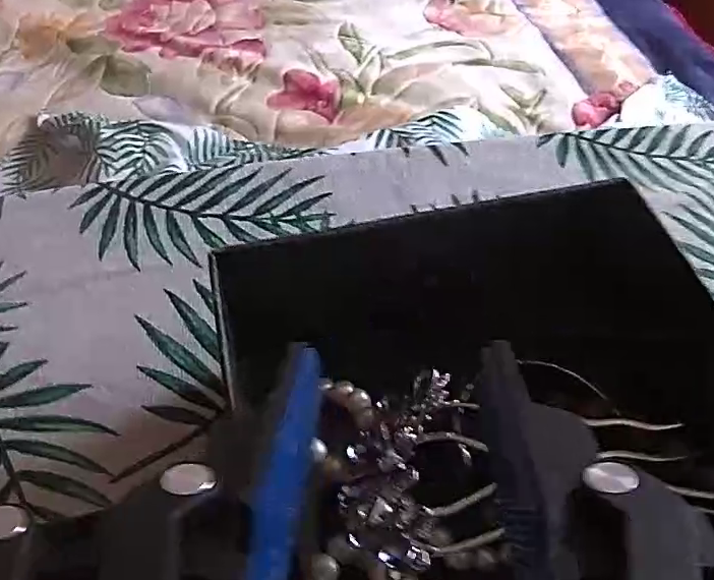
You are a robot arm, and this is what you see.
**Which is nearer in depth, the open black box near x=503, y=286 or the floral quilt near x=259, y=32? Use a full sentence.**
Comparing the open black box near x=503, y=286 and the floral quilt near x=259, y=32, the smaller distance from the camera belongs to the open black box.

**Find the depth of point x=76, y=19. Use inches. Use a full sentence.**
The camera sees point x=76, y=19 at a depth of 35 inches.

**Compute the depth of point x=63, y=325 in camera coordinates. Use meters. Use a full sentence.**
Point x=63, y=325 is at a depth of 0.21 meters.

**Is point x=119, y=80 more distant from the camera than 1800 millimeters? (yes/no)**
No.

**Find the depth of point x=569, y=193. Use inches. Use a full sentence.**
The range from the camera to point x=569, y=193 is 7 inches.

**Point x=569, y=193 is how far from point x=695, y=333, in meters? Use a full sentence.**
The real-world distance between point x=695, y=333 and point x=569, y=193 is approximately 0.06 meters.

